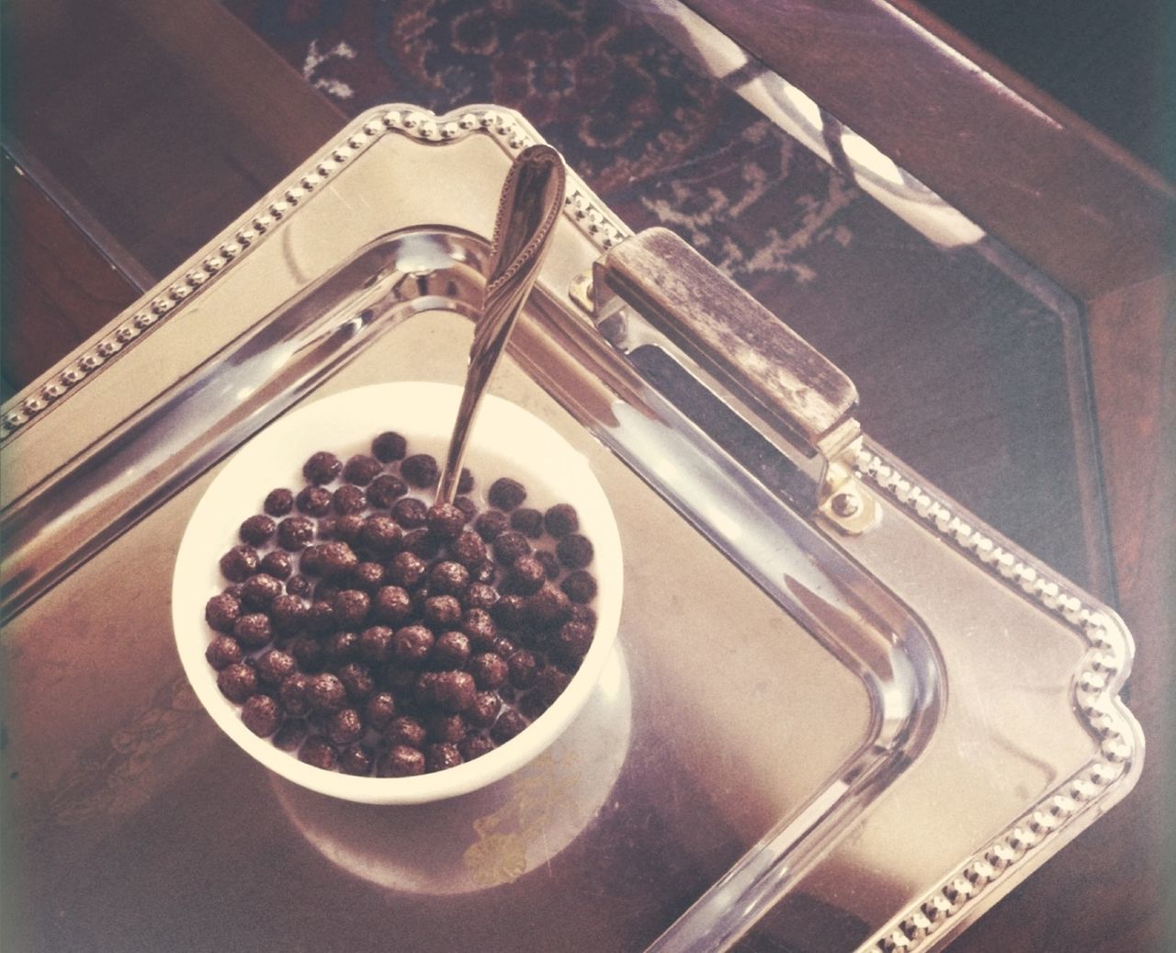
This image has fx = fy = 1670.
Estimate the distance from the camera to the pile of cereal @ (399, 616).
A) 25.0 cm B) 52.3 cm
Answer: B
Find the depth of the point at (881, 504).
A) 93.6 cm B) 56.2 cm
Answer: B
distance camera the point at (763, 754)
A) 111.8 cm B) 12.7 cm C) 54.1 cm D) 26.2 cm
Answer: C
How far is the silver spoon @ (507, 282) located from the pile of cereal @ (399, 616)?
A) 7.8 cm B) 10.9 cm
Answer: B
Need depth of the white ceramic bowl @ (344, 439) from the camera.
A) 10.3 cm B) 55.0 cm C) 18.0 cm D) 31.5 cm
Answer: B
what depth is the silver spoon @ (507, 282) at
A) 30.0 cm B) 52.1 cm C) 9.9 cm D) 17.2 cm
Answer: B
